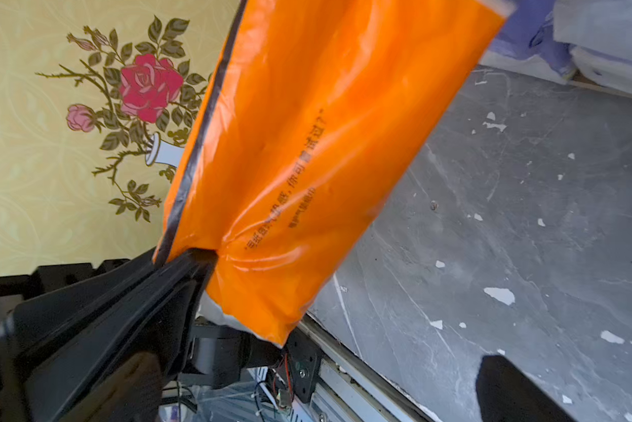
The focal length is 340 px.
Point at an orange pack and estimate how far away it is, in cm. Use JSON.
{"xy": [360, 34], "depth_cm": 10.1}
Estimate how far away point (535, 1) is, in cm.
26.0
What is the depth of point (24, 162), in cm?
59.0
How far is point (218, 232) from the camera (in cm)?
13.5
